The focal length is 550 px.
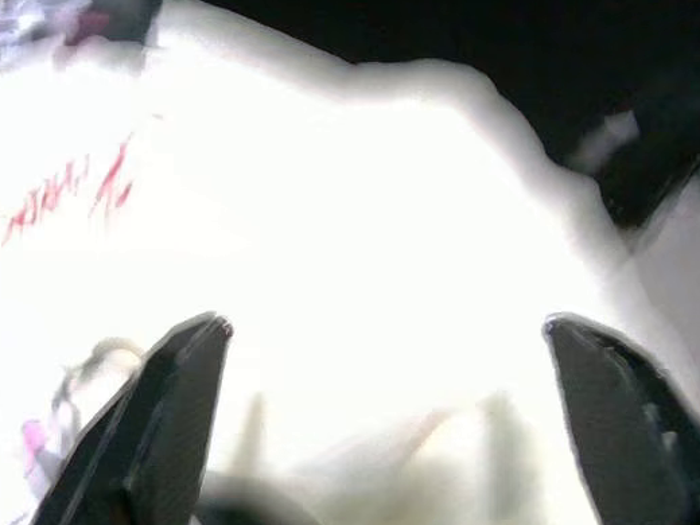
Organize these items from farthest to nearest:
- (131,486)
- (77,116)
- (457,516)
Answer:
1. (77,116)
2. (457,516)
3. (131,486)

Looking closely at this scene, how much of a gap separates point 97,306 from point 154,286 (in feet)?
0.065

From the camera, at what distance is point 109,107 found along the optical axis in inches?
8.86

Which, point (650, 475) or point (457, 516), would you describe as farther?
point (457, 516)

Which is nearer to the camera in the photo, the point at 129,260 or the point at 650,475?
the point at 650,475

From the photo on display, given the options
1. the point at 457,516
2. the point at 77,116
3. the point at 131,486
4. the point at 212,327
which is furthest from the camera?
the point at 77,116

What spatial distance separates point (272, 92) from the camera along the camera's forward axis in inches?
9.23

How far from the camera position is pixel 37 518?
0.067 metres

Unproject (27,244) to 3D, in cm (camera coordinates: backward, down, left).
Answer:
(-20.0, -0.7, 11.9)

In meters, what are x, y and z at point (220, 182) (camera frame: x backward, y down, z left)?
(-0.216, -0.032, 0.052)

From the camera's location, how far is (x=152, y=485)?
0.074 meters

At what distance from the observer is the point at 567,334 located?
4.02 inches

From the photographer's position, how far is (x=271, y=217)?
0.694 ft

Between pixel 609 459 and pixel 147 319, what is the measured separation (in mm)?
141

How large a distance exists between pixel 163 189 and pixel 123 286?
0.136 feet

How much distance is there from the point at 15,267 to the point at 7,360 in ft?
0.111

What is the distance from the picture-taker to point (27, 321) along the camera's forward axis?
0.192 meters

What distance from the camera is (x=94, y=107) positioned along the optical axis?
0.226 m

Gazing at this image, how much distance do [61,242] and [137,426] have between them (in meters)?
0.146

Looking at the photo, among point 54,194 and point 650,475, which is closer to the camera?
point 650,475

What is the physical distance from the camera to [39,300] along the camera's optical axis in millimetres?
193

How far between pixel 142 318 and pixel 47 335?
0.115 ft

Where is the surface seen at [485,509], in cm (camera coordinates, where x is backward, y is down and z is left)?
(-15.1, 6.7, -3.7)
